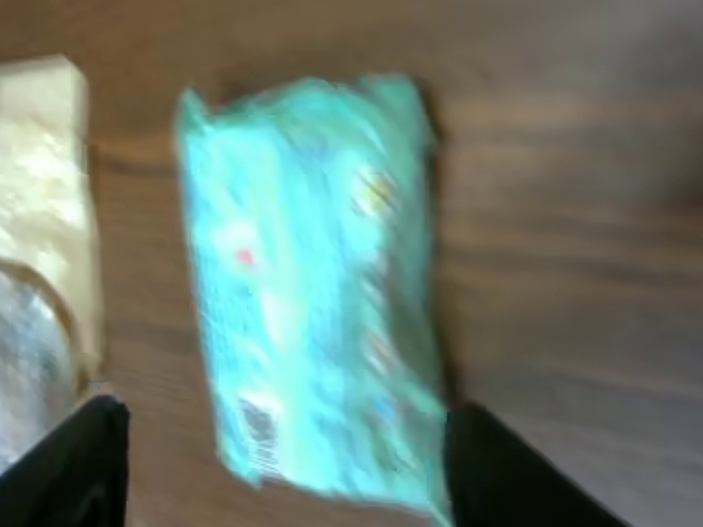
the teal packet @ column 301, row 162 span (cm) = 11.2
